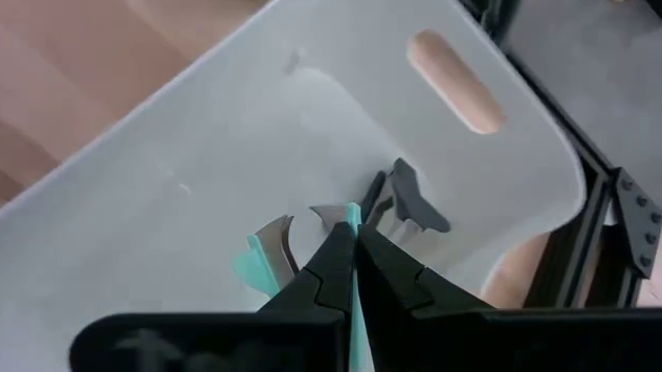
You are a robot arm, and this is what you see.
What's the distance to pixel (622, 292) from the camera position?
Around 0.238m.

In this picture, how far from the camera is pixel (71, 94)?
Roughly 0.150m.

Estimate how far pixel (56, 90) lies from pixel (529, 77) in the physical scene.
Looks like 0.284m.

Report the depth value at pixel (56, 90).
Pixel (56, 90) sits about 0.148m away.

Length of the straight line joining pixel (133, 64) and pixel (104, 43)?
Just about 0.015m.

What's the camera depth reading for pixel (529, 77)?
It's about 0.245m away.

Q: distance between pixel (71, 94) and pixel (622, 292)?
Close to 0.352m.

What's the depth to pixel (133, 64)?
It's about 0.163m away.

